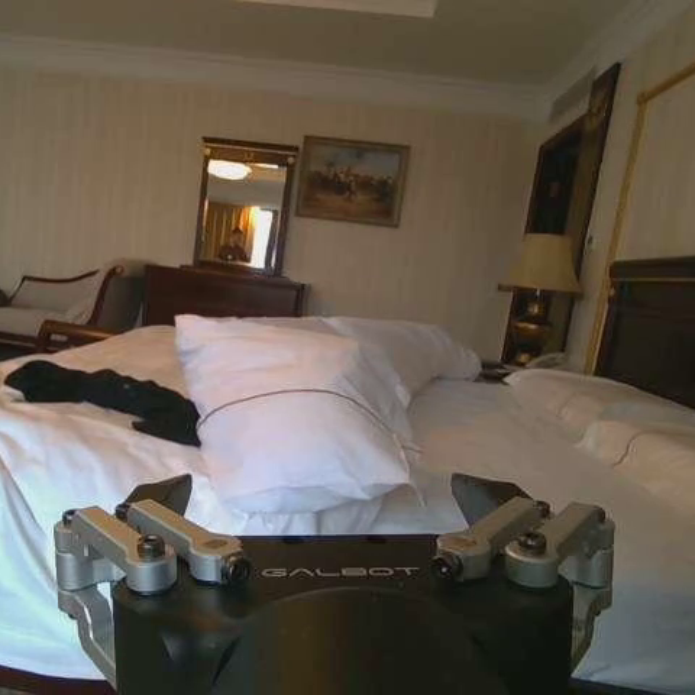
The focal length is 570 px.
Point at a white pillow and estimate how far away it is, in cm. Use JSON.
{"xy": [304, 426], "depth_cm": 83.1}
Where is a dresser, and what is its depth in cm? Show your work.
Location: (175, 290)
Opposite edges: (145, 295), (304, 295)
Span in pixels = 304 − 145 = 159 px
Physical span ≈ 111.9 cm
Distance from the camera = focal length × physical span ÷ span in pixels = 570 × 111.9 ÷ 159 = 401.2 cm
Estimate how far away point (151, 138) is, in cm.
428.6
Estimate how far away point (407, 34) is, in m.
3.406
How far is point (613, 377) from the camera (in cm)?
242.6
